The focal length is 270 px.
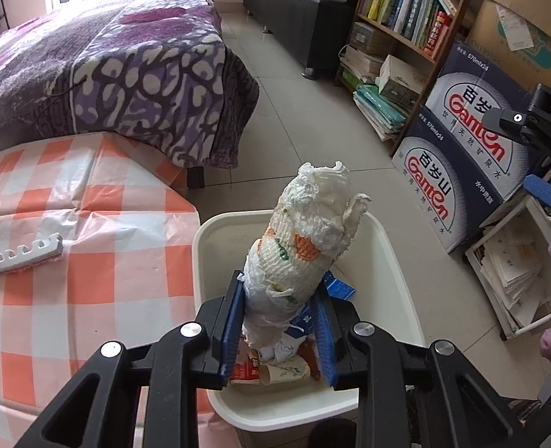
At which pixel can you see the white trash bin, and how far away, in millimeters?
(386,255), 297 millimeters

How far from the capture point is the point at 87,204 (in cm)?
27.2

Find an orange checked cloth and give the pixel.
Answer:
(42,252)

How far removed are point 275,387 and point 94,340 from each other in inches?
12.42

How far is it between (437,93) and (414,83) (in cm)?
15.2

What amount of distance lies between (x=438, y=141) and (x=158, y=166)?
0.68m

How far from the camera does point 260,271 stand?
0.341 ft

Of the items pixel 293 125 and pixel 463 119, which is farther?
pixel 293 125

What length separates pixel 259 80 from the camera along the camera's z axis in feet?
3.29

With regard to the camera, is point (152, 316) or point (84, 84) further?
point (84, 84)

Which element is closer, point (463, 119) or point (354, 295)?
point (354, 295)

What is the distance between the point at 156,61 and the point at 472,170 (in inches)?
27.84

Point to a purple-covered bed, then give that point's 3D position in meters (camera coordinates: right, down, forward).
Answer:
(107, 69), at (-0.279, -0.252, 0.324)

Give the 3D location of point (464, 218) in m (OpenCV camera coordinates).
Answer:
(0.484, -0.009, 0.565)

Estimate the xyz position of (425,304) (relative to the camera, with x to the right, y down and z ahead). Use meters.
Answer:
(0.355, 0.193, 0.546)

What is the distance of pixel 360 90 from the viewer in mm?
820

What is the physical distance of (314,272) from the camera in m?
0.10

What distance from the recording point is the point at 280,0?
1021 mm

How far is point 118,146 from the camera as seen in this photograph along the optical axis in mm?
357

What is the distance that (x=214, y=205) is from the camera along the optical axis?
0.61 meters
